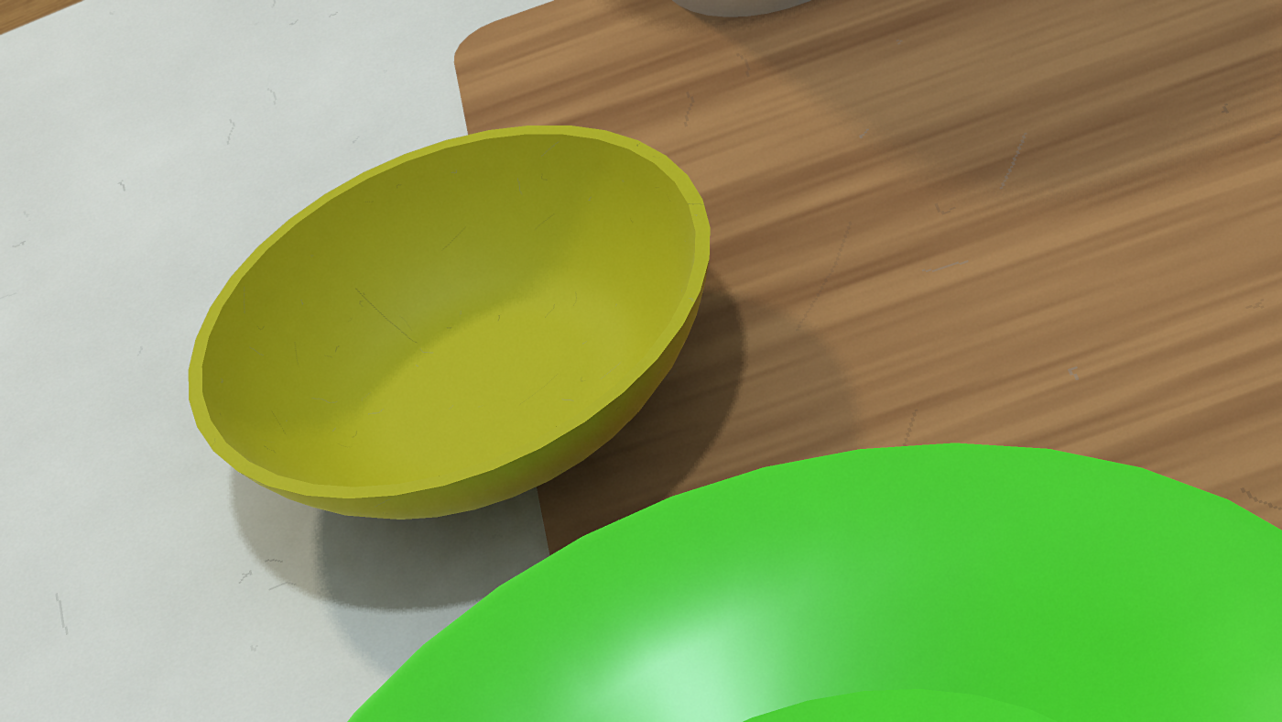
Q1. Compute the depth of the bowl seen at (x=454, y=322) in camera coordinates.
[1] 115.3 centimetres
[2] 59.4 centimetres
[3] 15.8 centimetres
[4] 30.6 centimetres
A1. 2

Q2. need distance the bowl seen at (x=454, y=322) to the surface at (x=456, y=651)
[1] 5.2 centimetres
[2] 24.6 centimetres
[3] 11.3 centimetres
[4] 2.4 centimetres
A2. 3

Q3. From where this photo was taken, how far away is the surface at (x=1116, y=468)?
[1] 7.7 centimetres
[2] 48.1 centimetres
[3] 26.2 centimetres
[4] 14.2 centimetres
A3. 2

Q4. Is the gap between the camera and the surface at (x=982, y=464) smaller than 30 centimetres?
[1] Yes
[2] No
A4. 2

